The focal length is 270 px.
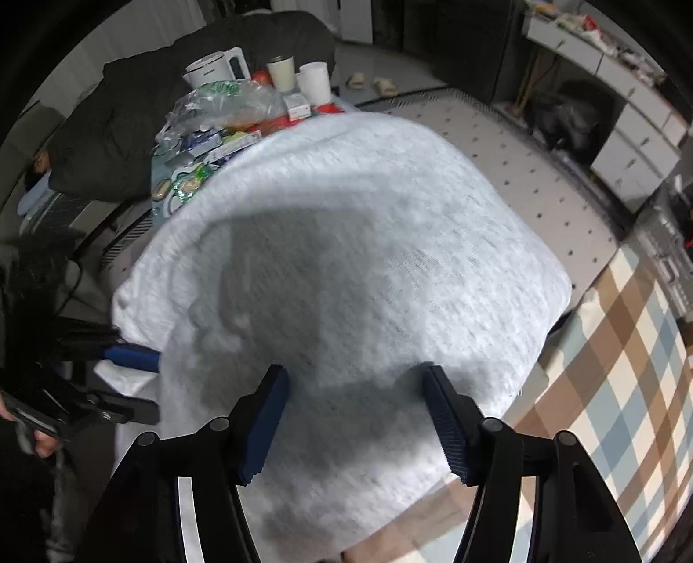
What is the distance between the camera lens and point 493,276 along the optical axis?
124 millimetres

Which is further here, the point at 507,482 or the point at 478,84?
the point at 478,84

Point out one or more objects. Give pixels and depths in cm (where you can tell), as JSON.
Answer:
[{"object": "checked rug", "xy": [630, 382]}, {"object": "white kettle", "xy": [217, 68]}, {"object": "dotted mat", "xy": [516, 163], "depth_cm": 83.2}]

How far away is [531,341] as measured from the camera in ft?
0.376

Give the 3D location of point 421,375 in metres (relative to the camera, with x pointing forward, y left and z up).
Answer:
(0.113, -0.033, -0.041)

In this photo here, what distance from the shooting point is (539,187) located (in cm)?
77.7

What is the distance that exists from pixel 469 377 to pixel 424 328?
0.032 metres

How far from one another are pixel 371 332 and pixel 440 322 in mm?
32

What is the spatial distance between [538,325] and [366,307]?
0.091m

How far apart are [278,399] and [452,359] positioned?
8.0 centimetres

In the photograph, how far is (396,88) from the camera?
110.0cm

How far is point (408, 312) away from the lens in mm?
122

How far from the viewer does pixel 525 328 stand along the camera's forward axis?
0.115 m

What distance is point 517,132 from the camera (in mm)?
943

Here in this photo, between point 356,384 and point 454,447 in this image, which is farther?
point 356,384

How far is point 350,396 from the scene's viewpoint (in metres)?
0.115

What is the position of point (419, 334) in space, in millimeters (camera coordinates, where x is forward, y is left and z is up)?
(119, -33, -24)

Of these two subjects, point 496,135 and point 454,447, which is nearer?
point 454,447
